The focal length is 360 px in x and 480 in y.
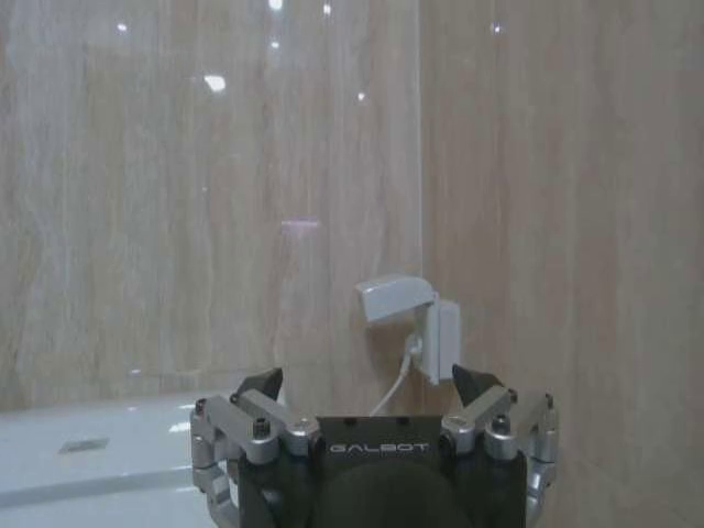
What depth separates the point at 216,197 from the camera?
0.58 m

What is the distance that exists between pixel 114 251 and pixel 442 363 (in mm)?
531

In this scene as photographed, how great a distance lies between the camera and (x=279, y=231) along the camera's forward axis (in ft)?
1.94

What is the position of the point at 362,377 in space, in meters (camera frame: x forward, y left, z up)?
(0.591, -0.012, -0.135)

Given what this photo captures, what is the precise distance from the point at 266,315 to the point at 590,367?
44.1cm

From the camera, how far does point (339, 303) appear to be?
596mm

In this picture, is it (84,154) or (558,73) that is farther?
(84,154)

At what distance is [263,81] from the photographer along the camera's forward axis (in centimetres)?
60.8

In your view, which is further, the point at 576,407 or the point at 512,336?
the point at 512,336

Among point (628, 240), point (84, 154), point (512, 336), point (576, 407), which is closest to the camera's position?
point (628, 240)

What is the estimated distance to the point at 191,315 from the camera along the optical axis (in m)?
0.56

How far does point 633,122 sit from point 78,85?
0.74 metres

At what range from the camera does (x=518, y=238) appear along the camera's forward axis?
464mm

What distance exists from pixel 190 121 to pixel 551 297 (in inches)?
22.39

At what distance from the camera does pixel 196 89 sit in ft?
1.93

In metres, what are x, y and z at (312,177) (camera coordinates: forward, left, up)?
(0.608, 0.072, 0.119)

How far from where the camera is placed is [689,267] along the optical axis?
0.26m

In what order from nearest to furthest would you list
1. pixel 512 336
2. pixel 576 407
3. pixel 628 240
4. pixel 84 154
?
1. pixel 628 240
2. pixel 576 407
3. pixel 512 336
4. pixel 84 154

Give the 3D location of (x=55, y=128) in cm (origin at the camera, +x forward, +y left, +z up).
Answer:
(54.8, 46.9, 16.6)

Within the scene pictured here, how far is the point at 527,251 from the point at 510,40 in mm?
221

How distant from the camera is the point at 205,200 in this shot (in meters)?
0.58

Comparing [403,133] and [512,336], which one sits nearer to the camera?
[512,336]

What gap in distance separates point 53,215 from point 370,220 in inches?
19.56
